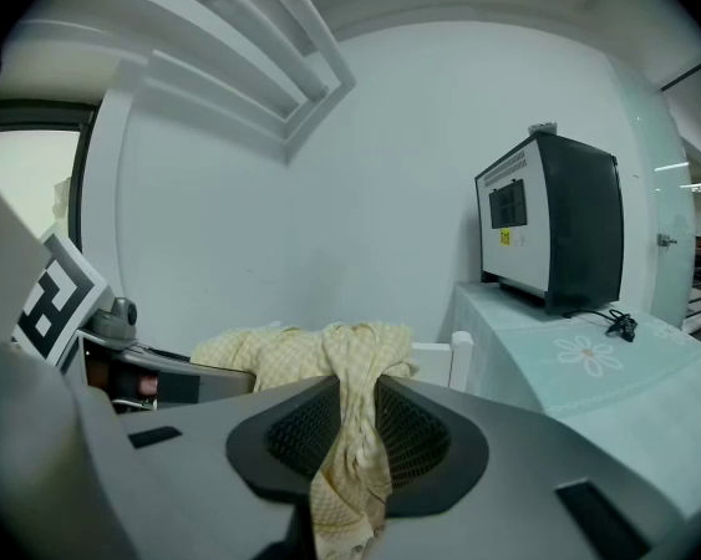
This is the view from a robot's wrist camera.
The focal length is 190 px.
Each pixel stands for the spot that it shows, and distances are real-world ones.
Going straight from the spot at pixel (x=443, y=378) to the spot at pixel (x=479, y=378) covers 32.4 cm.
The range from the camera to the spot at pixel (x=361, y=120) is 88.3 cm.
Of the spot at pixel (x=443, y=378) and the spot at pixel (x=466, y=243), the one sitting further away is the spot at pixel (x=466, y=243).
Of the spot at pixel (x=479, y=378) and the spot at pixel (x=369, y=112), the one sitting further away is the spot at pixel (x=369, y=112).
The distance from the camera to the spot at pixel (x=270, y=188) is 99.1 cm.
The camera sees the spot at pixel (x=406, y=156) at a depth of 85.0 cm.
